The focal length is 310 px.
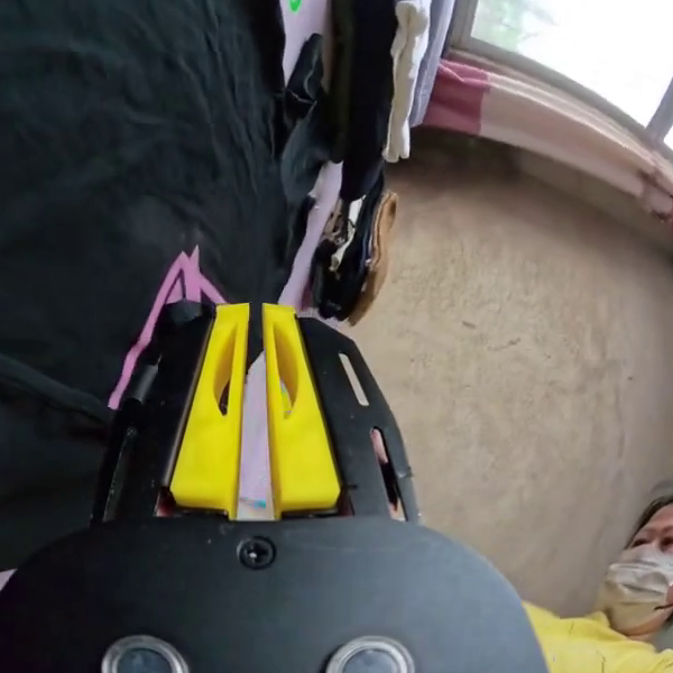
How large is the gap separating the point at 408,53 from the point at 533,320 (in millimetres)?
1307

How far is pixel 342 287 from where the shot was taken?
0.90 metres

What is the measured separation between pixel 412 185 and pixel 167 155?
1.71m

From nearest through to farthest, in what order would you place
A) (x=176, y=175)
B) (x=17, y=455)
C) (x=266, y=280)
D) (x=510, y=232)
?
(x=17, y=455)
(x=176, y=175)
(x=266, y=280)
(x=510, y=232)

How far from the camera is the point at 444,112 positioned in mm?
1400

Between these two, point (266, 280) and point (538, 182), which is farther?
point (538, 182)

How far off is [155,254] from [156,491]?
197 mm

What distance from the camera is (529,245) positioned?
4.923 feet

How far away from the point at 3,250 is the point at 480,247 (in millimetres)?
1698

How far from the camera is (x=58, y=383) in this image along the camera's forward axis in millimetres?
139

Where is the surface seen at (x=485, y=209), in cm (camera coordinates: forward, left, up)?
(157.6, -84.6, 67.2)

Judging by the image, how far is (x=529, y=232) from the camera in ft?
5.01

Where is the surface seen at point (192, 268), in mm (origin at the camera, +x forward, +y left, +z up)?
(258, 129, 61)

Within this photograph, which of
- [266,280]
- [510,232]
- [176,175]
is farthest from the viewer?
[510,232]

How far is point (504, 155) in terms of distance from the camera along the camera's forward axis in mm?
1719

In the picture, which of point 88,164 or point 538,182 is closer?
point 88,164

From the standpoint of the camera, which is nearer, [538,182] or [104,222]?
[104,222]

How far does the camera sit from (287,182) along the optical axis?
0.41 metres

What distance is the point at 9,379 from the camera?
0.10 m

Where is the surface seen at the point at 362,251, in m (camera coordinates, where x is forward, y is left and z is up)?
(0.839, -0.076, 0.227)

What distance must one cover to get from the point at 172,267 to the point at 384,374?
1088 millimetres

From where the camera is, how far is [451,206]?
5.156 feet

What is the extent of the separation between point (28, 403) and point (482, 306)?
1.51 metres
